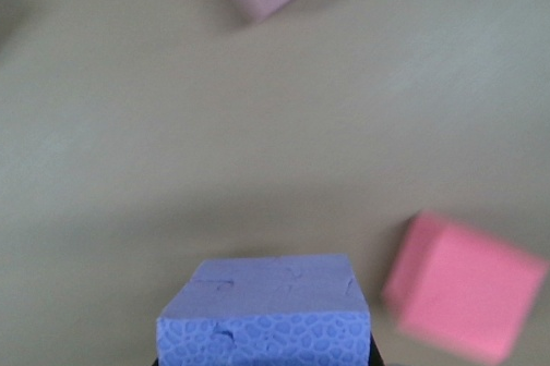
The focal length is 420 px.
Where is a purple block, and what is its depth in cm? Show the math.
Location: (264, 338)
Opposite edges: (158, 349), (369, 349)
Size in the image = 369 - 158 = 211 px
True size ≈ 5.9 cm
Depth = focal length * true size / size in the image = 420 * 5.9 / 211 = 11.7 cm
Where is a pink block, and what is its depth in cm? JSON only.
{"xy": [461, 289], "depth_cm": 21.9}
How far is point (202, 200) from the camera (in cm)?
29.4
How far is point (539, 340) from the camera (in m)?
0.285
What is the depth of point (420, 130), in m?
0.278
